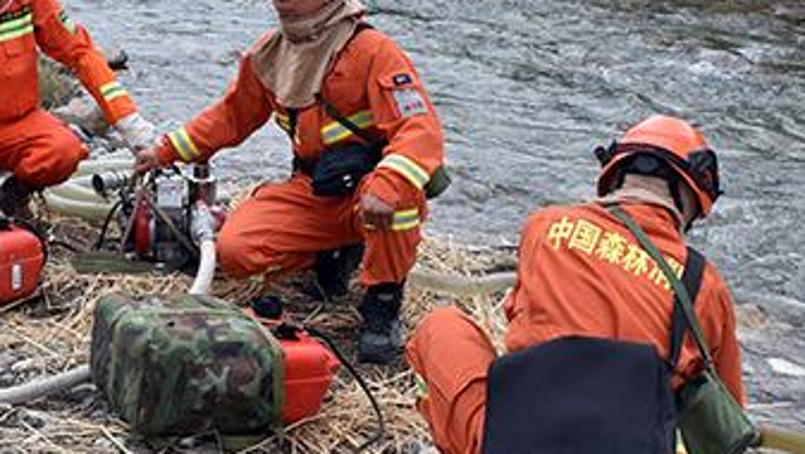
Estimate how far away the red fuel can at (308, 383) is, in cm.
462.9
